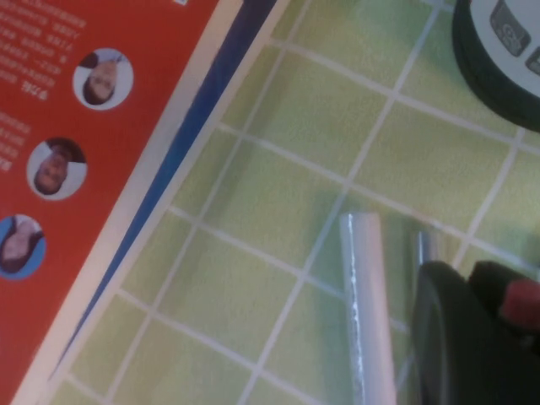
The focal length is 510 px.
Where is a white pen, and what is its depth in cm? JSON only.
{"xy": [364, 297], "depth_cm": 18.2}
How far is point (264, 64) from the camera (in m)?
0.21
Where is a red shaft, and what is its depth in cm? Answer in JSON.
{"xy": [523, 300], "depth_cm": 9.1}
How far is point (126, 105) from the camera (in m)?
0.19
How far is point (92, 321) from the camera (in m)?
0.21
